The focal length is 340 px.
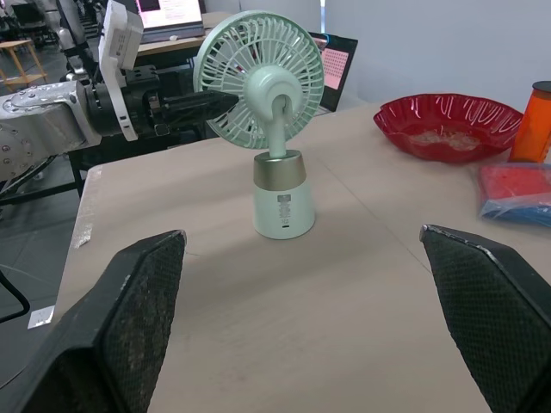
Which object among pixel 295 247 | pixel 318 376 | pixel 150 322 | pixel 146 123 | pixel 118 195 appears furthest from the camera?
pixel 118 195

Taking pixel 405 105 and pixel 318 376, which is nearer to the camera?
pixel 318 376

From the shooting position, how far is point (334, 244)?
0.394m

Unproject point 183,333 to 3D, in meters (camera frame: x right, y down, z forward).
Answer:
(-0.088, 0.120, 0.316)

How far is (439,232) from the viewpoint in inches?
3.58

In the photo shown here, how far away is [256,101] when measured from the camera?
0.326 m

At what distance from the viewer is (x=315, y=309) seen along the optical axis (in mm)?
324

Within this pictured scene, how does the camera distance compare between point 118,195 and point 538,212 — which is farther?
point 118,195

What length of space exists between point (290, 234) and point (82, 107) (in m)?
0.252

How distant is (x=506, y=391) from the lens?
6.6cm

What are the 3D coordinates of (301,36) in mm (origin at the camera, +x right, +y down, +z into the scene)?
(25, -173, 340)

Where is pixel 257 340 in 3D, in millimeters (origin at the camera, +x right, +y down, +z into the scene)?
(-18, 121, 303)

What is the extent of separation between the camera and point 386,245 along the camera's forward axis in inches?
15.15

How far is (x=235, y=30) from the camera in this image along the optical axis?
0.318 m

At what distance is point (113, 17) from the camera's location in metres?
0.265

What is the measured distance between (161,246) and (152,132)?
28.8 cm

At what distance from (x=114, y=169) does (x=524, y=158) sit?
66.6cm

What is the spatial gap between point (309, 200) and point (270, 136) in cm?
9.6

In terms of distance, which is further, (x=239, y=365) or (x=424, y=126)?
(x=424, y=126)

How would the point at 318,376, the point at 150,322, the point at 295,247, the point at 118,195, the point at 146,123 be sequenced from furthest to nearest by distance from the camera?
the point at 118,195 → the point at 295,247 → the point at 146,123 → the point at 318,376 → the point at 150,322

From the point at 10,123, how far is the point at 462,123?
659 millimetres

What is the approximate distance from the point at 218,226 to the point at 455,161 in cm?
36.3

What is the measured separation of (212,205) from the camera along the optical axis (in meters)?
0.488
